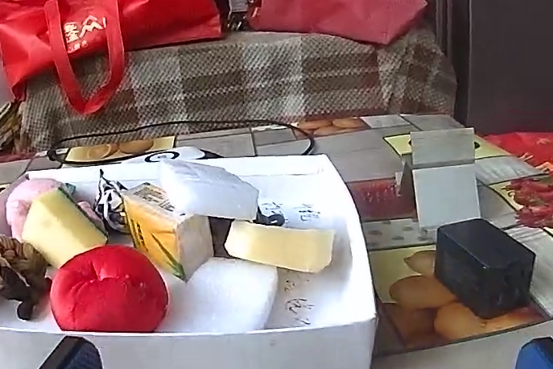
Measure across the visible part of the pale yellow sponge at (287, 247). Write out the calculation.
True size ~ 6.6 cm
Edge pixels: (225, 242), (332, 252)
Size in pixels = sqrt((332 - 225)**2 + (252 - 242)**2) = 107 px
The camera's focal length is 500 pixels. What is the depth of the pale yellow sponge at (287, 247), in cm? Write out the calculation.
Distance = focal length * true size / size in pixels = 500 * 6.6 / 107 = 30.8 cm
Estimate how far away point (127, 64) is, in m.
0.74
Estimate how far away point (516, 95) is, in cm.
81.6
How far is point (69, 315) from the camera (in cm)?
22.9
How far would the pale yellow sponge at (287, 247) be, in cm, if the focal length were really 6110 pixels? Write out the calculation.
Distance = focal length * true size / size in pixels = 6110 * 6.6 / 107 = 376.9 cm
